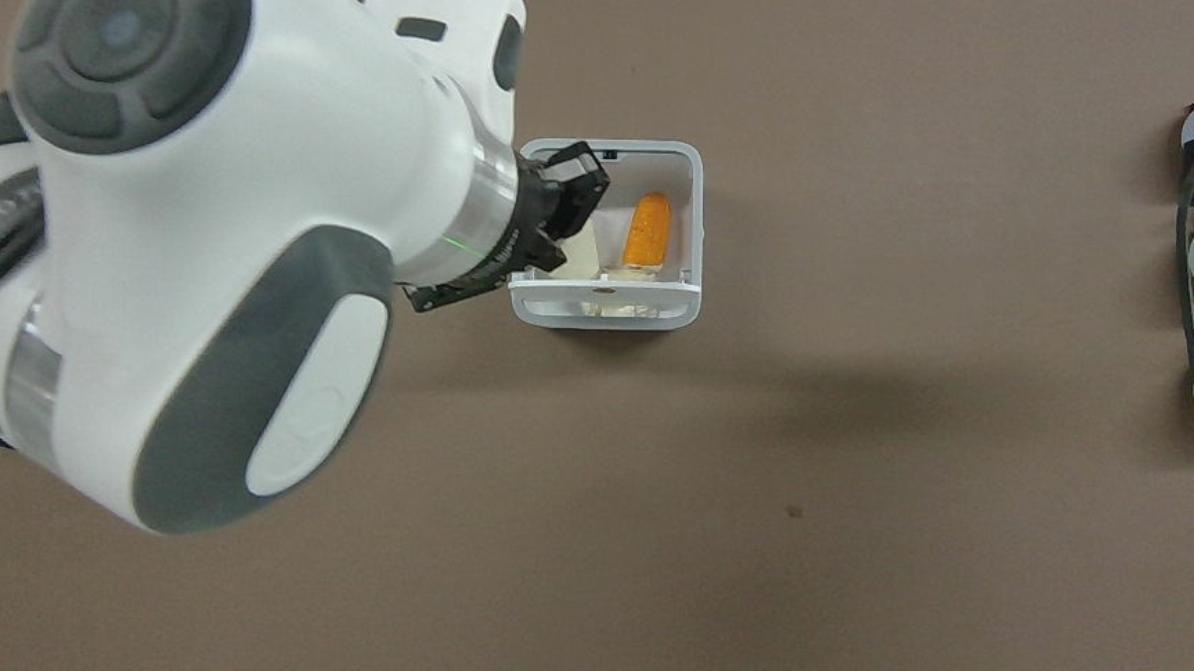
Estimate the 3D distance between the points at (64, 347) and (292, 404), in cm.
6.4
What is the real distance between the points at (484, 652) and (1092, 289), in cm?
64.2
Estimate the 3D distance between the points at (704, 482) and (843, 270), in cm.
23.3
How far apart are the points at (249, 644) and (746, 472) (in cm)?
45.9
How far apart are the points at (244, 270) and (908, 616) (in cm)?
74.9
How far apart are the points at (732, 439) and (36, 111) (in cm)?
69.2
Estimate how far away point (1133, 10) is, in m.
0.921
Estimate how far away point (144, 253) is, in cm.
25.6
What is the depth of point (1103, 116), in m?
0.897
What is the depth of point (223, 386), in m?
0.273
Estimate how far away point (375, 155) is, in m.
0.297
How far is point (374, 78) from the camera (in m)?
0.290
